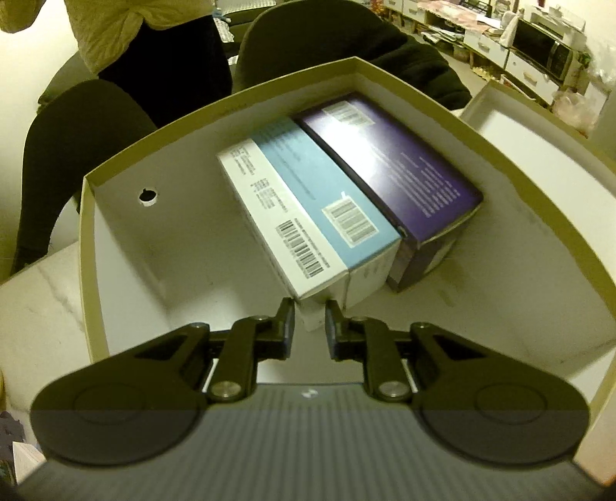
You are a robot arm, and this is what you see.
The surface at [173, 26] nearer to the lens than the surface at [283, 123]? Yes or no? No
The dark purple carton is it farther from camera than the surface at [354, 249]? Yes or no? Yes
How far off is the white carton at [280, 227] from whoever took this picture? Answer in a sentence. That's 15.6 centimeters.
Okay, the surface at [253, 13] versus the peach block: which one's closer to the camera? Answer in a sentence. I don't see a peach block.
